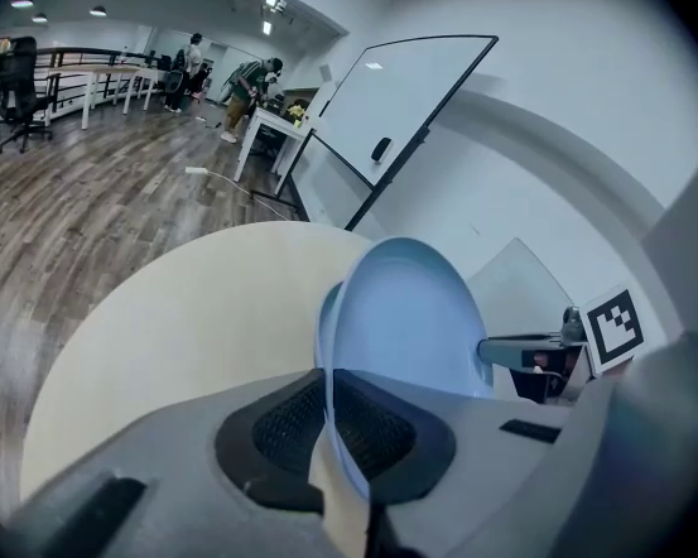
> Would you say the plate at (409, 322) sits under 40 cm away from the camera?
yes
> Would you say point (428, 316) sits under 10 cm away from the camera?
no
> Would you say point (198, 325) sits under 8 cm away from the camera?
no
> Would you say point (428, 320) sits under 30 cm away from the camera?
yes
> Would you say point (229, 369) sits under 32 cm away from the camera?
yes
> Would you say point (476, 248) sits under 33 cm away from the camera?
no
